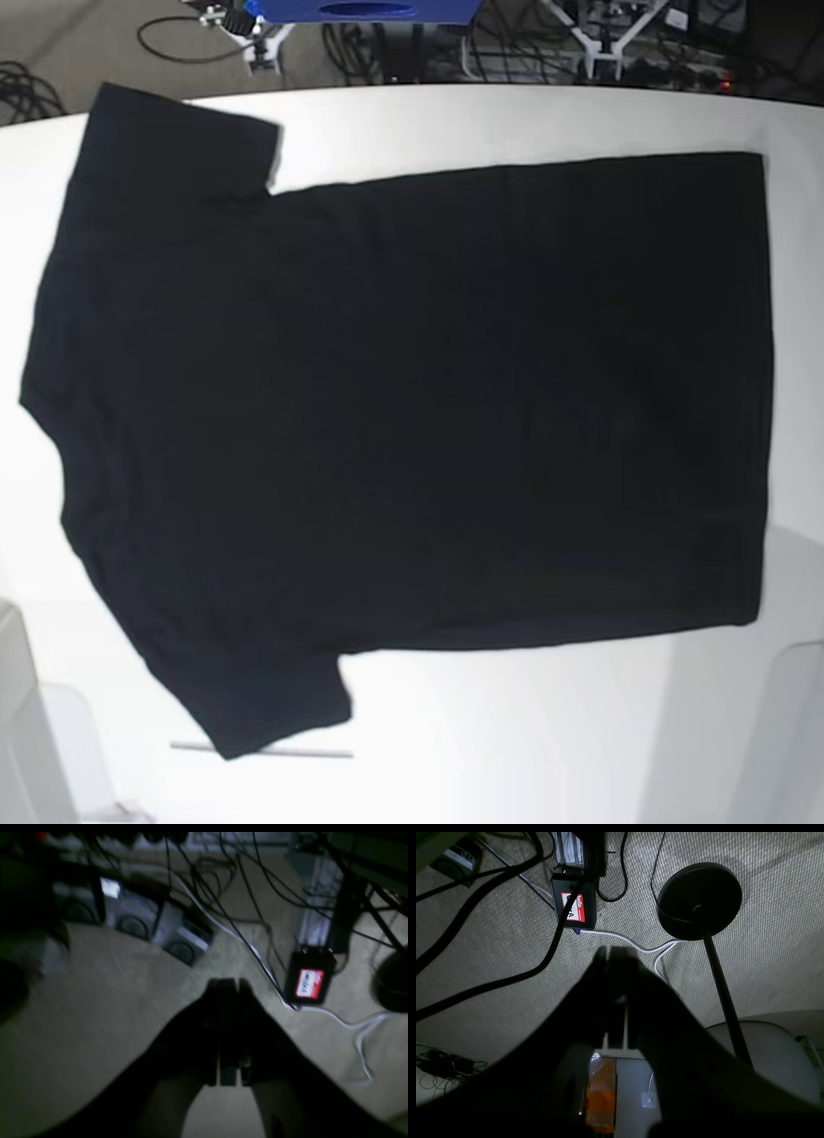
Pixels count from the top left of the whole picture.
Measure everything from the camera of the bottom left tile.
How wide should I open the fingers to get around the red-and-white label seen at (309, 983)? About 50 millimetres across.
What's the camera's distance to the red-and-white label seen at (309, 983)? The red-and-white label seen at (309, 983) sits about 545 millimetres away.
